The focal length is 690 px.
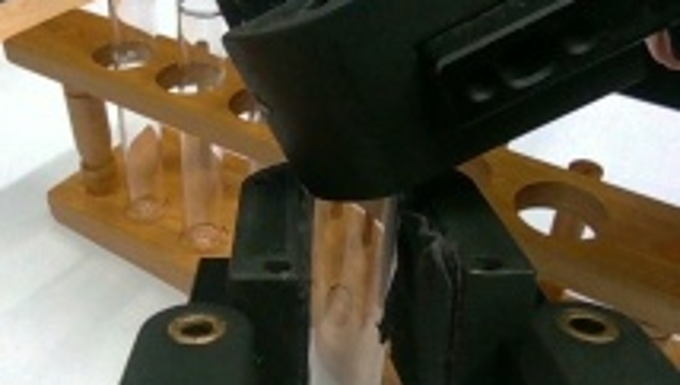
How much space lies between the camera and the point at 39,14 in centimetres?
49.8

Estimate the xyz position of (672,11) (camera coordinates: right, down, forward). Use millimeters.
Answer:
(32, -18, 70)

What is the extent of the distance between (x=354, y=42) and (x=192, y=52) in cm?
15.3

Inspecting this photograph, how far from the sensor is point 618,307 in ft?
0.528

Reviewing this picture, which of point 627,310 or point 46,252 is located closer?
point 627,310

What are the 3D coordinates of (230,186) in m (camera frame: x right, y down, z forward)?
(-0.047, -0.003, 0.292)

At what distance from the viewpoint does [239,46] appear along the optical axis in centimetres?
7.6

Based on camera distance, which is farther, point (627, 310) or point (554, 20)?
point (627, 310)

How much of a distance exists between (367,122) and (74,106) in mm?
210

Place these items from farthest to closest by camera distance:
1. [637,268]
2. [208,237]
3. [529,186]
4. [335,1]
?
[208,237] → [529,186] → [637,268] → [335,1]

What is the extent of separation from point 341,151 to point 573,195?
121mm

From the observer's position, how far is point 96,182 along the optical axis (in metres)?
0.279

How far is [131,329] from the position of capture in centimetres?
24.7

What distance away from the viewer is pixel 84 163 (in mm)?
275

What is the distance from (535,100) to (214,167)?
0.608 feet

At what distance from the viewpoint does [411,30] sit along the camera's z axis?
0.232 ft

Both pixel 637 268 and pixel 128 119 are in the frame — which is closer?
pixel 637 268

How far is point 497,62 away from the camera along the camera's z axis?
7.2cm

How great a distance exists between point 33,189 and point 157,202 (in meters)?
0.075

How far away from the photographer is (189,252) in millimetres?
258

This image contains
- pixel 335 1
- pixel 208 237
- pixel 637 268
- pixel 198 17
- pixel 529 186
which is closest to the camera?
pixel 335 1

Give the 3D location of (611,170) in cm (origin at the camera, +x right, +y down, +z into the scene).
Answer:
(12.8, -1.0, 33.7)

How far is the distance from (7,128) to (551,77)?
1.095 feet
